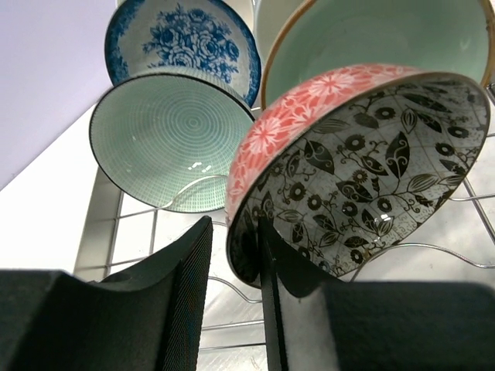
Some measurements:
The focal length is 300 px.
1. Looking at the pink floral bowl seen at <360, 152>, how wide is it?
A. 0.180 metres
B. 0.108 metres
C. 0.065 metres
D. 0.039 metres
B
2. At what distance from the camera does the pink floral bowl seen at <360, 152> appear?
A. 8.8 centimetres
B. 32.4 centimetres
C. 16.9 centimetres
C
